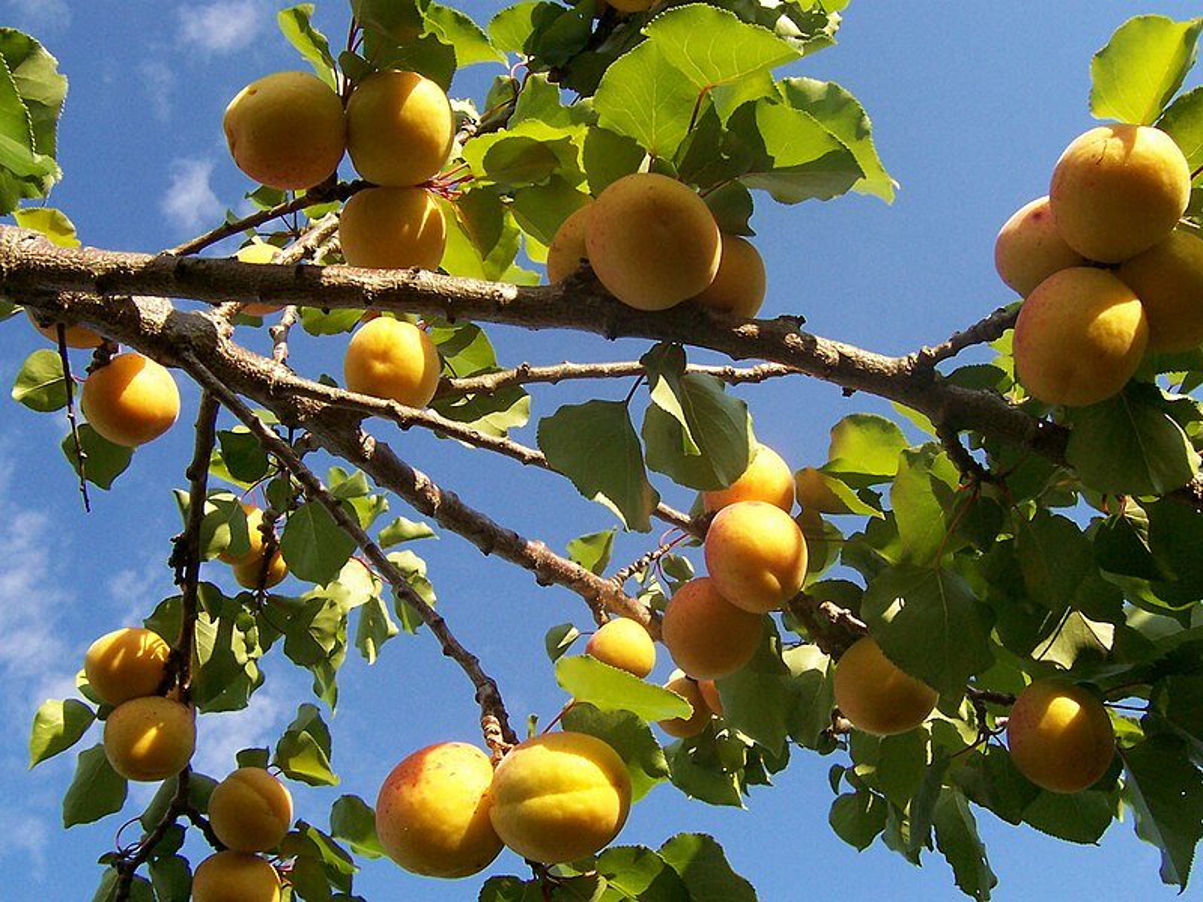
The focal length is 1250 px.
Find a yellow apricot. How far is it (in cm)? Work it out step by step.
Position in the image: (560, 797)
Opposite edges: (493, 821), (627, 773)
Apparent span = √((627 - 493)² + (821 - 773)²) = 142 px
Actual span ≈ 4.8 cm
Depth = focal length · actual span / apparent span = 1250 · 4.8 / 142 = 42.3 cm
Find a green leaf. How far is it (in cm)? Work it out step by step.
Position in the image: (617, 689)
Opposite edges: (555, 668), (690, 713)
Apparent span = √((690 - 555)² + (713 - 668)²) = 142 px
Actual span ≈ 5.0 cm
Depth = focal length · actual span / apparent span = 1250 · 5.0 / 142 = 44.0 cm
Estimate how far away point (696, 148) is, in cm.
46.6
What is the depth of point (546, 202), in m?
0.52
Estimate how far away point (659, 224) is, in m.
0.43
